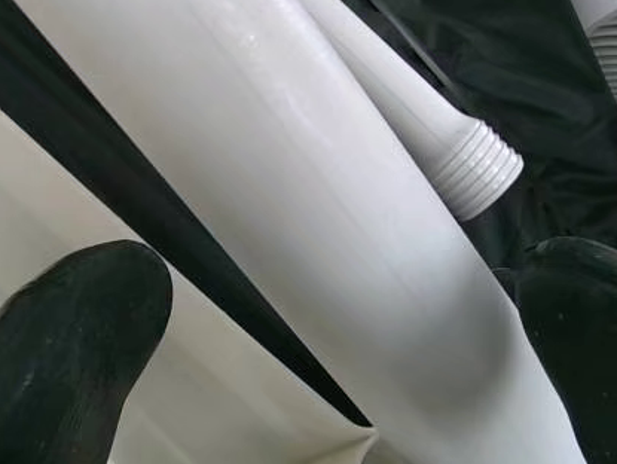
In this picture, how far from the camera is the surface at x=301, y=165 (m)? Around 0.086 metres.
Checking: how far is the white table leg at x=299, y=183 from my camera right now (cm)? Around 8.6 centimetres.
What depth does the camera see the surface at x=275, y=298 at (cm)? Around 9.4 centimetres.
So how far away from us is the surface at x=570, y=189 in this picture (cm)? Around 52.5 centimetres.
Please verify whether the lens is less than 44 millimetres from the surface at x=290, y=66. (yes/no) No.
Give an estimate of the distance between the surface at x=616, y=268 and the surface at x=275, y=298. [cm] Around 4.8 centimetres.
